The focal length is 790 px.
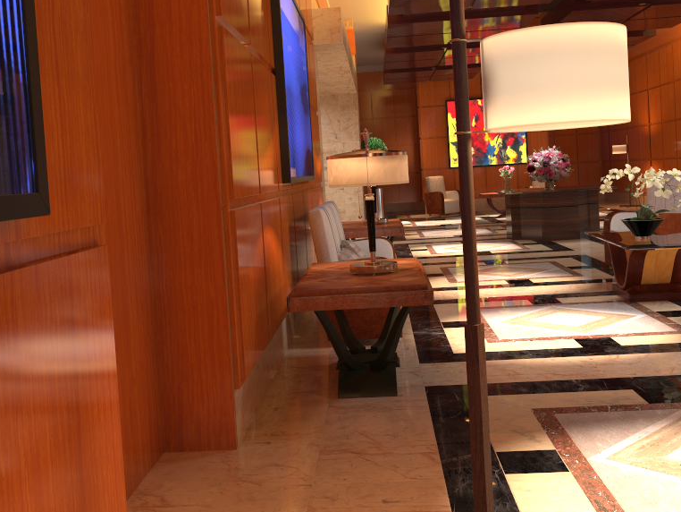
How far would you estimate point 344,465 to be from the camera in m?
3.24

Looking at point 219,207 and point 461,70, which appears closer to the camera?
point 461,70

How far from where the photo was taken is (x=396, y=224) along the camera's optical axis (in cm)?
837

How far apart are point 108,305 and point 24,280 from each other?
43cm

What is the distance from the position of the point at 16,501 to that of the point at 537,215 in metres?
11.1

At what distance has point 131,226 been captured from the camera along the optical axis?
320 cm

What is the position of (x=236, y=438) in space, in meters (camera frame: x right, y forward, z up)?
(-0.46, 3.52, -0.79)

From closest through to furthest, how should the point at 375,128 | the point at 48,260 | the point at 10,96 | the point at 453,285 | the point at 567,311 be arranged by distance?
the point at 10,96, the point at 48,260, the point at 567,311, the point at 453,285, the point at 375,128

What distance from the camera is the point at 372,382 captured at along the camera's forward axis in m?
4.24

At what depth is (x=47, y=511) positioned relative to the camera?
1.47 metres

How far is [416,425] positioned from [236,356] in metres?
0.89

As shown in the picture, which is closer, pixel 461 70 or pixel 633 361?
pixel 461 70

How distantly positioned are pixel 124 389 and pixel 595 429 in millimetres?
1997

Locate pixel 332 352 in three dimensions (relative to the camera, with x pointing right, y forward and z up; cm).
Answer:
(-6, 528, -63)

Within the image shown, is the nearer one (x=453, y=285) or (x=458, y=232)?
(x=453, y=285)

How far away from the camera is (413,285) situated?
3.92 m

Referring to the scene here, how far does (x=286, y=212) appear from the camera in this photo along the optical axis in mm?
5381

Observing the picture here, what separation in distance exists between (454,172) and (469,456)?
17.4 m

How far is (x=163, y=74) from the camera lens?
3.35m

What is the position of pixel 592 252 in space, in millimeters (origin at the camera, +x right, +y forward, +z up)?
(3138, 9906, 43)

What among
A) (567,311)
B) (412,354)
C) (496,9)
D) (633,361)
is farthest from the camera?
(496,9)

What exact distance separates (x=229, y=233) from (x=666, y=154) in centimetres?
1584

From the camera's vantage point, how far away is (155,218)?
3.42 meters
